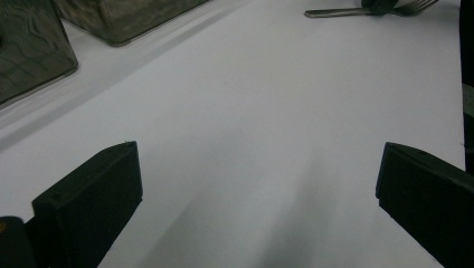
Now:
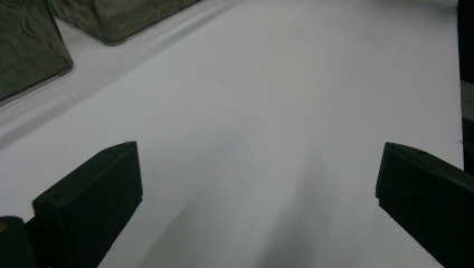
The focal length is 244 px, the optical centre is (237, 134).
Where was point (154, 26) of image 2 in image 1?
[158, 27]
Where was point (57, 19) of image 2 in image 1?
[63, 20]
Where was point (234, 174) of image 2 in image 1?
[236, 174]
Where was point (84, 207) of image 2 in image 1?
on the gripper
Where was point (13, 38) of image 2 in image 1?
[21, 39]
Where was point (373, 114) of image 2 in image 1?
[375, 116]
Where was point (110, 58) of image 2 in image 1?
[114, 59]
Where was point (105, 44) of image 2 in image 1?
[110, 45]
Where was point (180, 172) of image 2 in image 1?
[183, 172]
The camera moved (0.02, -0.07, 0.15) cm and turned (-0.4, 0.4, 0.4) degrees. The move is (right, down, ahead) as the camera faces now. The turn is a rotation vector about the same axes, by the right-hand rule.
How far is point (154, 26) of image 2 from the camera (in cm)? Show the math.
Same point in image 1: (158, 27)
Lens distortion: small
Without the rotation = (158, 27) rotated by (0.4, -0.4, -0.4) degrees = (155, 25)
Disparity in x = 155 − 154 = 1 px, too small to triangulate
Depth ≈ 22.0 cm
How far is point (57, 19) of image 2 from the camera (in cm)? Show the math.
Same point in image 1: (63, 20)
Lens distortion: small
Without the rotation = (63, 20) rotated by (0.4, -0.4, -0.4) degrees = (59, 19)
Disparity in x = 59 − 57 = 2 px, too small to triangulate
Depth ≈ 20.8 cm
